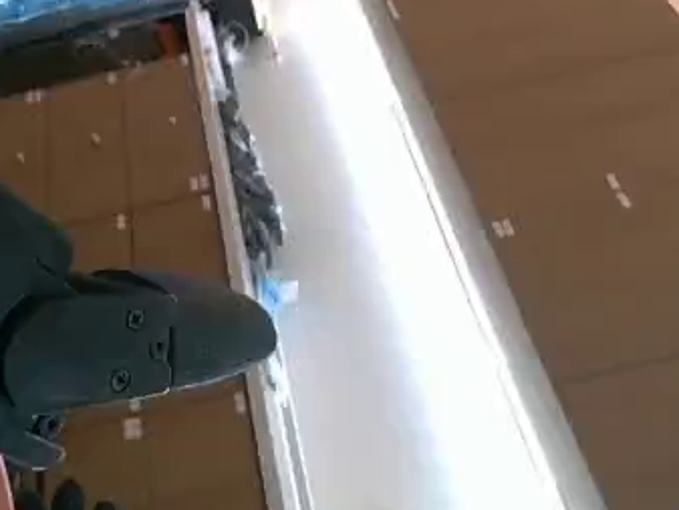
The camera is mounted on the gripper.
Prompt: How far into the scene is the point at <440, 87>, counting from the camera? Roughly is fine.
Response: 2.6 m

Prompt: What's the range from the camera to the point at <339, 216>? Roughly is fine.
Response: 2.6 m

Prompt: How far is the point at <331, 386> from me, looking through this camera? Roughly is fine.
Response: 2.3 m

Prompt: What's the camera's distance to the point at <397, 255>? Roughly is fine.
Response: 2.5 m

Prompt: please estimate depth for the point at <357, 462>
Roughly is fine.
Response: 2.2 m

Prompt: how about the point at <339, 222>, is it farther than 6 m from the camera
Write 1 for yes and 0 for no.
Response: 0

Prompt: Tell me how far into the scene the point at <258, 132> sits, measured from the camera. Roughly is fine.
Response: 2.8 m

